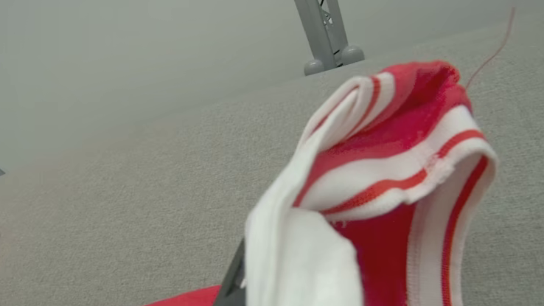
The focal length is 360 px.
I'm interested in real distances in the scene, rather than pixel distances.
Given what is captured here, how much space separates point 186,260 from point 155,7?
0.537 meters

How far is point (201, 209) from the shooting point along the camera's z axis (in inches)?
12.15

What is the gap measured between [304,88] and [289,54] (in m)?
0.313

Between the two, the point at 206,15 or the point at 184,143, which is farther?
the point at 206,15

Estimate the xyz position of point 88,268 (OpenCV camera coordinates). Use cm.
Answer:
(-16.0, 10.1, 31.2)

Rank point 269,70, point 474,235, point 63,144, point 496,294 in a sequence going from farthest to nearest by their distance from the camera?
point 63,144 > point 269,70 > point 474,235 > point 496,294

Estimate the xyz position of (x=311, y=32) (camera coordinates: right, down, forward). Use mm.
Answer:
(72, -218, 676)

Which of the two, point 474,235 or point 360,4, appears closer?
point 474,235

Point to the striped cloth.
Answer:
(388, 157)

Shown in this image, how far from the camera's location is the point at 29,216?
1.404 ft

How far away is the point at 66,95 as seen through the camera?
0.822 metres

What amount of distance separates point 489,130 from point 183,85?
629mm

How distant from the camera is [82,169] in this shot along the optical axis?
0.467 metres

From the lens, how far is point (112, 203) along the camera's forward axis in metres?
0.373

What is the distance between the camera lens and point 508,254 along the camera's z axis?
193 mm

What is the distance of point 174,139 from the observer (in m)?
0.428

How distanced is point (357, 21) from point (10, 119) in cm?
84.2

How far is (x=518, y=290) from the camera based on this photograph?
178 mm
